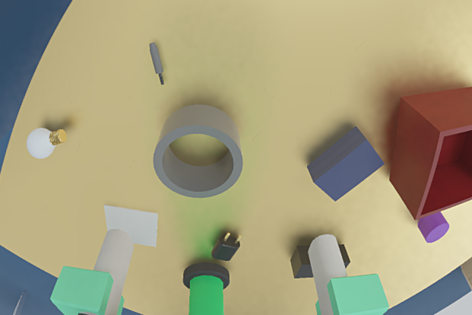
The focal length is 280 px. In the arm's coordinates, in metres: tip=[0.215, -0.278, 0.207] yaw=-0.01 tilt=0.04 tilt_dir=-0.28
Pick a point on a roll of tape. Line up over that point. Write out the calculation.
Roll of tape: pixel (195, 175)
Where the gripper would land: (217, 89)
Gap right in the image ≈ -0.026 m
Gap up in the image ≈ -0.103 m
Image right, in the arm's axes = (cos(yaw), sin(yaw)) = (cos(-0.01), sin(-0.01)) = (1.000, -0.010)
Image up, in the arm's axes = (-sin(yaw), cos(yaw)) = (0.010, 1.000)
Move = gap right × image right + gap up × image up = -0.026 × (1.000, -0.010) + (-0.103) × (0.010, 1.000) = (-0.027, -0.103) m
Target = tip + move = (0.215, -0.278) + (-0.027, -0.103) = (0.188, -0.381) m
Distance to move = √((-0.027)² + (-0.103)²) = 0.106 m
Lined up before moving (within 0.02 m)? 0.106 ≥ 0.02, so no
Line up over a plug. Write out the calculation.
Plug: pixel (156, 61)
Where the gripper would land: (217, 89)
Gap right in the image ≈ -0.062 m
Gap up in the image ≈ 0.034 m
Image right, in the arm's axes = (cos(yaw), sin(yaw)) = (cos(-0.01), sin(-0.01)) = (1.000, -0.010)
Image up, in the arm's axes = (-sin(yaw), cos(yaw)) = (0.010, 1.000)
Move = gap right × image right + gap up × image up = -0.062 × (1.000, -0.010) + 0.034 × (0.010, 1.000) = (-0.062, 0.035) m
Target = tip + move = (0.215, -0.278) + (-0.062, 0.035) = (0.153, -0.243) m
Distance to move = √((-0.062)² + 0.035²) = 0.071 m
Lined up before moving (within 0.02 m)? 0.071 ≥ 0.02, so no
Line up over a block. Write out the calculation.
Block: pixel (345, 164)
Where the gripper would land: (217, 89)
Gap right in the image ≈ 0.156 m
Gap up in the image ≈ -0.075 m
Image right, in the arm's axes = (cos(yaw), sin(yaw)) = (cos(-0.01), sin(-0.01)) = (1.000, -0.010)
Image up, in the arm's axes = (-sin(yaw), cos(yaw)) = (0.010, 1.000)
Move = gap right × image right + gap up × image up = 0.156 × (1.000, -0.010) + (-0.075) × (0.010, 1.000) = (0.155, -0.077) m
Target = tip + move = (0.215, -0.278) + (0.155, -0.077) = (0.370, -0.355) m
Distance to move = √(0.155² + (-0.077)²) = 0.173 m
Lined up before moving (within 0.02 m)? 0.173 ≥ 0.02, so no
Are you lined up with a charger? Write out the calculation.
Charger: pixel (226, 247)
Where the gripper would land: (217, 89)
Gap right in the image ≈ 0.015 m
Gap up in the image ≈ -0.248 m
Image right, in the arm's axes = (cos(yaw), sin(yaw)) = (cos(-0.01), sin(-0.01)) = (1.000, -0.010)
Image up, in the arm's axes = (-sin(yaw), cos(yaw)) = (0.010, 1.000)
Move = gap right × image right + gap up × image up = 0.015 × (1.000, -0.010) + (-0.248) × (0.010, 1.000) = (0.013, -0.248) m
Target = tip + move = (0.215, -0.278) + (0.013, -0.248) = (0.228, -0.526) m
Distance to move = √(0.013² + (-0.248)²) = 0.248 m
Lined up (within 0.02 m)? 0.248 ≥ 0.02, so no
